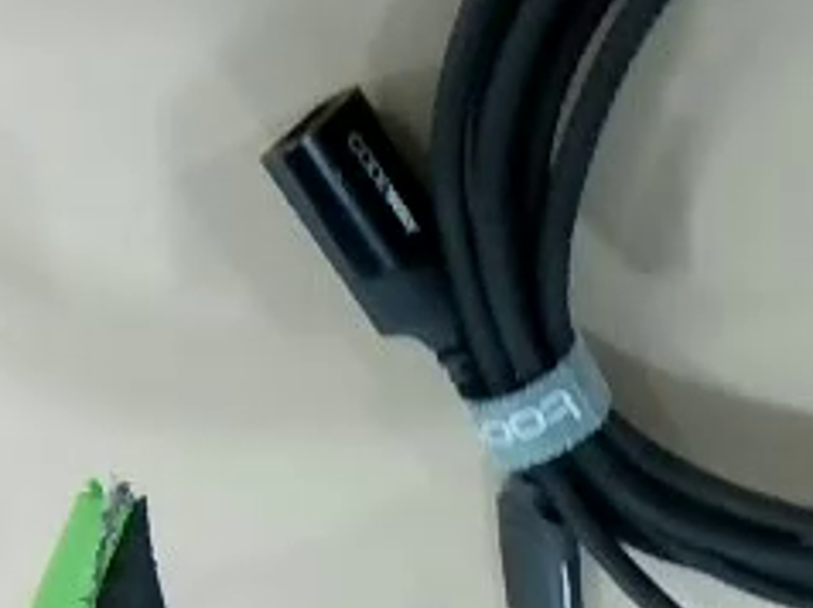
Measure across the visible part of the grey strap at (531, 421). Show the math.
Real size ≈ 1.9 cm
Endpoints: (485, 450), (602, 379)
Size in the image = √((602 − 485)² + (450 − 379)²) = 137 px
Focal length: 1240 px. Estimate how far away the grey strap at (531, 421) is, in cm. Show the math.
Distance = focal length × real size / size in the image = 1240 × 1.9 / 137 = 17.2 cm
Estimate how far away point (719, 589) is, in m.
0.196
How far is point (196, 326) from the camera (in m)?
0.179
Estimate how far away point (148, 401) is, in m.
0.184
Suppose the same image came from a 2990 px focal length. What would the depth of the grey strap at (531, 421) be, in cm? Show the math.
Distance = focal length × real size / size in the image = 2990 × 1.9 / 137 = 41.5 cm
